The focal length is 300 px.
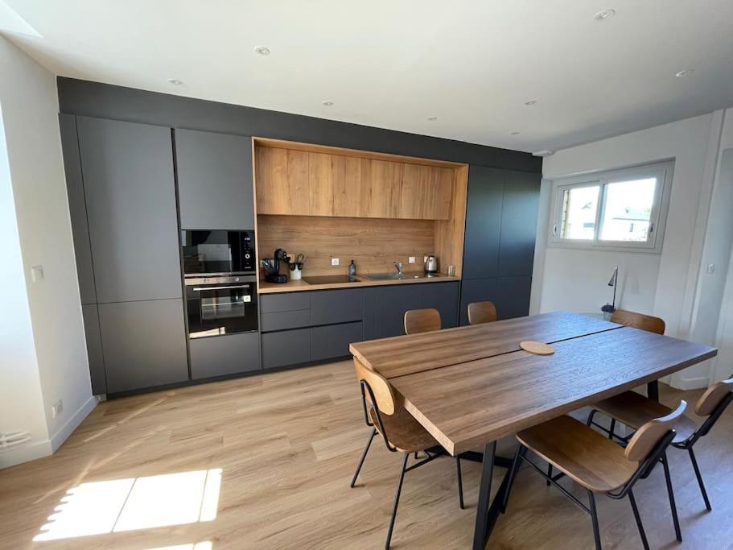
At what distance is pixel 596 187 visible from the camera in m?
3.86

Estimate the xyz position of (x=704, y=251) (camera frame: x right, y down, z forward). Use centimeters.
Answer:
(304, -21, 272)

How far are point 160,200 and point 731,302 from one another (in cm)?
523

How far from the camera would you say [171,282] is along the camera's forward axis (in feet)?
8.50

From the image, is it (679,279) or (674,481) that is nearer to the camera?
(674,481)

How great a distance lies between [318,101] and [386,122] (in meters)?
0.79

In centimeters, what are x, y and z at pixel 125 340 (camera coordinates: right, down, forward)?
(-200, 54, 252)

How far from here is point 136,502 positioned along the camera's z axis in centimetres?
165

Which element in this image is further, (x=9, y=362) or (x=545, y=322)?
(x=545, y=322)

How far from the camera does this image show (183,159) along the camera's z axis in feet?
8.30

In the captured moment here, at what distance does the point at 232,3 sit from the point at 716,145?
152 inches

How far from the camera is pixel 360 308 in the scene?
334 cm

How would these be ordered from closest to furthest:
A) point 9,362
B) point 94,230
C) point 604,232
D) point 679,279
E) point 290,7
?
point 290,7 < point 9,362 < point 94,230 < point 679,279 < point 604,232

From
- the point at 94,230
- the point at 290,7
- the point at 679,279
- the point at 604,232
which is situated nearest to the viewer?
the point at 290,7

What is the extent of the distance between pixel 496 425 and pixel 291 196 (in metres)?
2.72

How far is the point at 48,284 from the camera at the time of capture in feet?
6.59

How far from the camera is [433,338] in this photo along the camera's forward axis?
2.06 m

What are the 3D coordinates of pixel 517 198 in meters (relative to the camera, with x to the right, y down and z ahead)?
(2.04, -1.03, 4.09)

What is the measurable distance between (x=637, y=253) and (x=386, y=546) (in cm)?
387

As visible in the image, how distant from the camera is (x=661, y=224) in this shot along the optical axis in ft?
10.5

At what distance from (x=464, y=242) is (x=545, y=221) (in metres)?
1.59

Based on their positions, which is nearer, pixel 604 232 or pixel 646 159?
pixel 646 159

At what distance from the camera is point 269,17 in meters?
1.55
